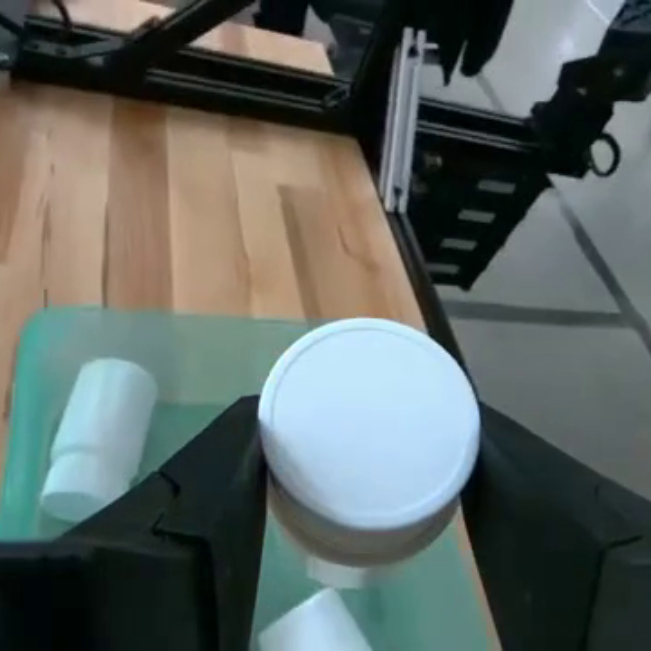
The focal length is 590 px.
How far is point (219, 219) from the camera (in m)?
0.444
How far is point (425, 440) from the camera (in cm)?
9.0
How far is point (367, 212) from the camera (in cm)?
51.1
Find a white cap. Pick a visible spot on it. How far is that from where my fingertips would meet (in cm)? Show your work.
Where the fingertips would meet: pixel (371, 433), depth ≈ 11.0 cm
White cap: pixel (366, 443), depth ≈ 9.0 cm
Ahead = object depth − fingertip depth = 9.0 − 11.0 = -2.0 cm
Right of the fingertips ≈ -0.3 cm
Down from the fingertips ≈ -0.2 cm
Total distance = √(ahead² + right² + down²) = √((-2.0)² + (-0.3)² + (-0.2)²) = 2.0 cm
